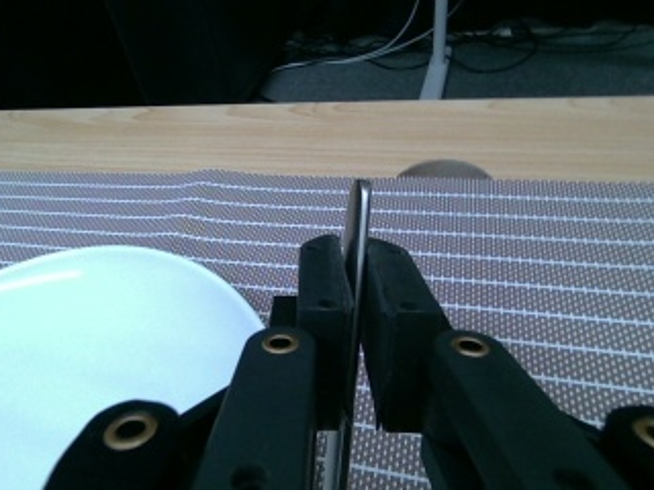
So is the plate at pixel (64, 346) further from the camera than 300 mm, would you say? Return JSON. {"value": false}
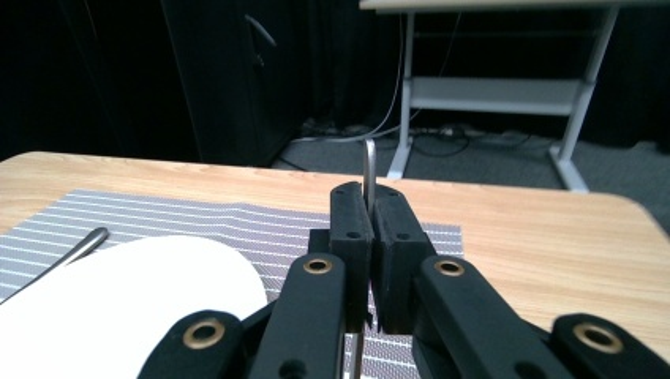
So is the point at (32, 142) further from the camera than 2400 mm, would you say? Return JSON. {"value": false}
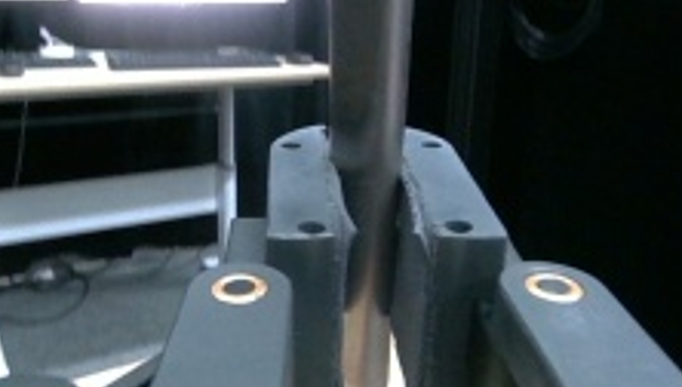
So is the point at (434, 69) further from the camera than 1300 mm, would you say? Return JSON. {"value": true}
